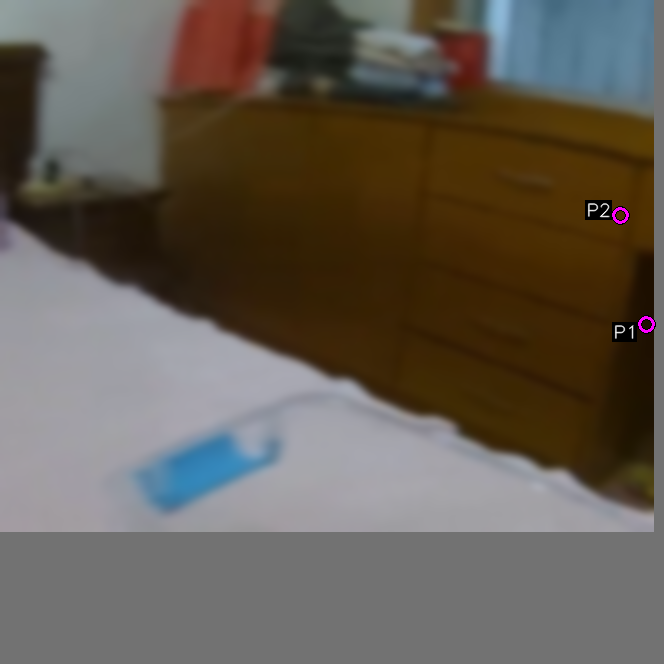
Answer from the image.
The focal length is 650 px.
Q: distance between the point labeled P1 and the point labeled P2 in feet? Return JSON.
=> {"value_ft": 0.9}
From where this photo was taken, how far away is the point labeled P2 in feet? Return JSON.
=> {"value_ft": 3.9}
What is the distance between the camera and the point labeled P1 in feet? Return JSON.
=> {"value_ft": 4.3}
